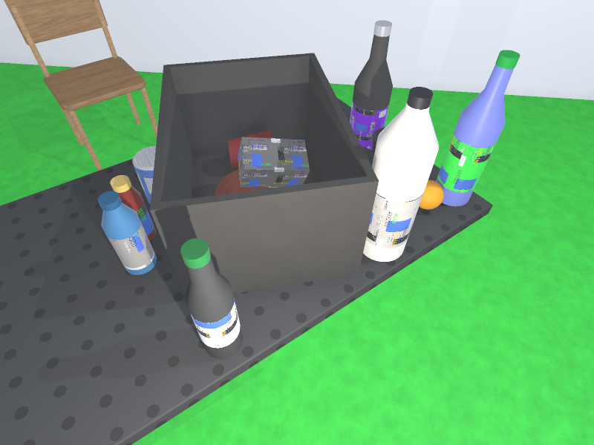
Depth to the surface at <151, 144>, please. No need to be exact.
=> 2.44 m
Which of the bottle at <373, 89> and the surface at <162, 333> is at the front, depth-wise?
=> the surface at <162, 333>
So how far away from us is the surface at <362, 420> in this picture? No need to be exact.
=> 1.35 m
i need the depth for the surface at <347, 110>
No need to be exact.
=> 1.03 m
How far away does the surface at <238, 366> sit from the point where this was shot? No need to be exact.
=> 0.56 m
